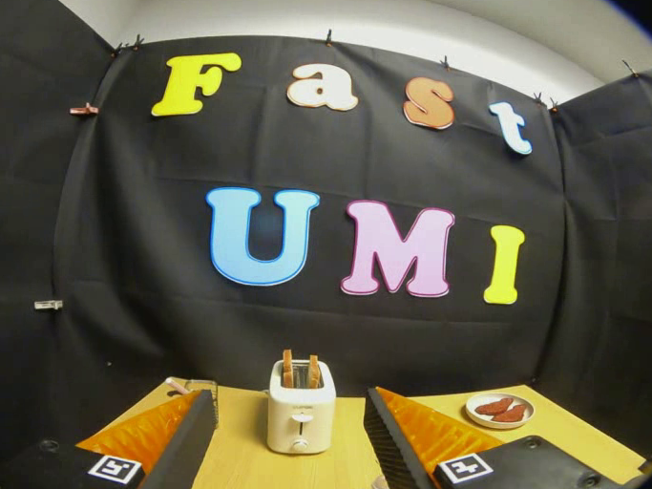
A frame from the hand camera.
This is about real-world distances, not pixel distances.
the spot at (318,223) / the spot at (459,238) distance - 47.3 cm
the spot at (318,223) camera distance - 88.7 cm
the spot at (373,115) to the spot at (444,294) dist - 71.7 cm
